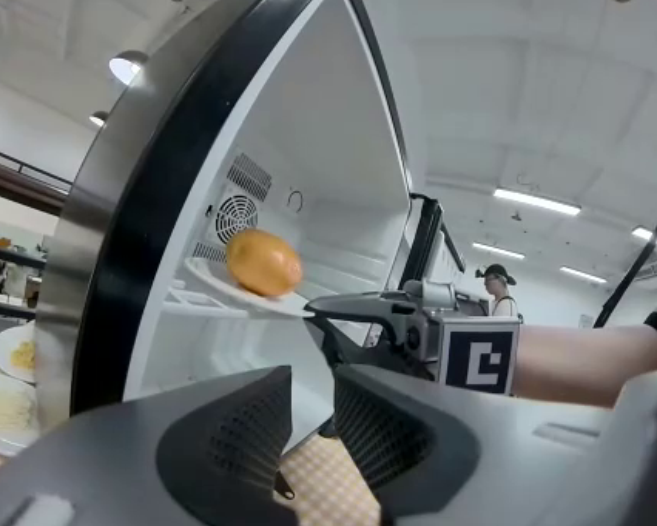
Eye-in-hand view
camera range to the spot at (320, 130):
263 millimeters.
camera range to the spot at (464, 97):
1997 millimeters.
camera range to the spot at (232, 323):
401 millimeters.
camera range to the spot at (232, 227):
332 millimeters.
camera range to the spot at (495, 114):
2021 millimeters.
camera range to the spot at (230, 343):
409 millimeters.
